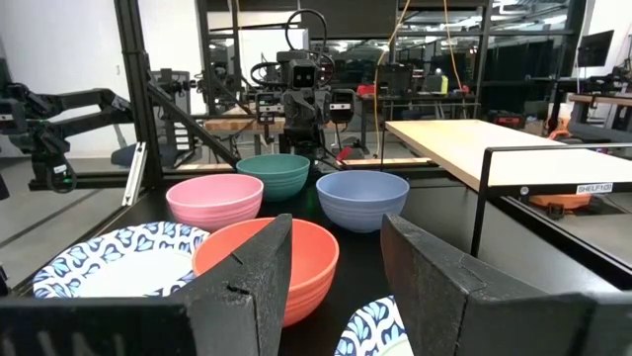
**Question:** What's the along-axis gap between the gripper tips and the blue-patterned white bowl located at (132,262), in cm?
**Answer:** about 26.2 cm

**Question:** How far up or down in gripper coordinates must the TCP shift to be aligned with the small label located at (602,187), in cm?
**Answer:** 5.2 cm down

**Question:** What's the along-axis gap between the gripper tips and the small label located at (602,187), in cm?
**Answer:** about 17.0 cm

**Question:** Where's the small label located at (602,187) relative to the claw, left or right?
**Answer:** right

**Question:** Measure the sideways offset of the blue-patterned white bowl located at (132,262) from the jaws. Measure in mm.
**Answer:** 252 mm to the left

